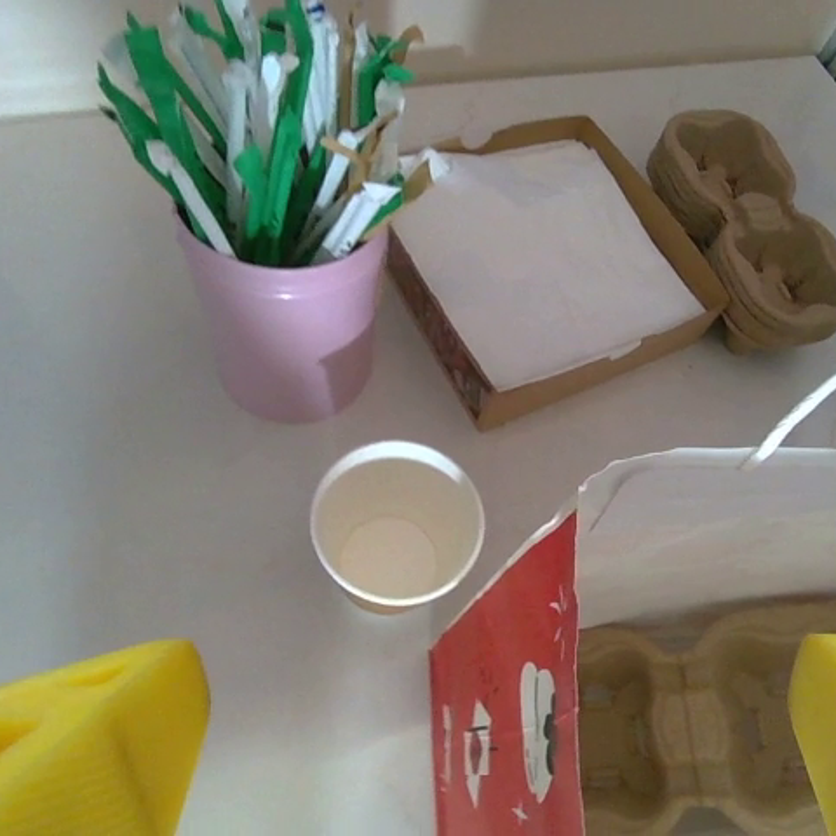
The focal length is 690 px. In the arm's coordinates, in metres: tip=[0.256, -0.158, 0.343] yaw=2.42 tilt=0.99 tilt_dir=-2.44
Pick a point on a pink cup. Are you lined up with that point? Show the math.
Pink cup: pixel (289, 326)
Where the gripper would land if lowered straight down: (366, 775)
Offset right in the image ≈ -0.065 m
Offset up in the image ≈ 0.208 m
Image right, in the arm's axes = (cos(yaw), sin(yaw)) = (cos(2.42), sin(2.42)) = (-0.751, 0.661)
Image up, in the arm's axes = (-sin(yaw), cos(yaw)) = (-0.661, -0.751)
Move = offset right × image right + offset up × image up = -0.065 × (-0.751, 0.661) + 0.208 × (-0.661, -0.751) = (-0.089, -0.199) m
New position = tip + move = (0.256, -0.158) + (-0.089, -0.199) = (0.167, -0.357) m
Length of the move = √((-0.089)² + (-0.199)²) = 0.218 m
Lined up (within 0.02 m)? 0.218 ≥ 0.02, so no
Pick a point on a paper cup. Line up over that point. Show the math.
Paper cup: pixel (399, 521)
Where the gripper would land if lowered straight down: (366, 775)
Offset right in the image ≈ 0.009 m
Offset up in the image ≈ 0.145 m
Image right, in the arm's axes = (cos(yaw), sin(yaw)) = (cos(2.42), sin(2.42)) = (-0.751, 0.661)
Image up, in the arm's axes = (-sin(yaw), cos(yaw)) = (-0.661, -0.751)
Move = offset right × image right + offset up × image up = 0.009 × (-0.751, 0.661) + 0.145 × (-0.661, -0.751) = (-0.103, -0.103) m
New position = tip + move = (0.256, -0.158) + (-0.103, -0.103) = (0.153, -0.261) m
Length of the move = √((-0.103)² + (-0.103)²) = 0.146 m
Lined up before moving (within 0.02 m)? 0.146 ≥ 0.02, so no
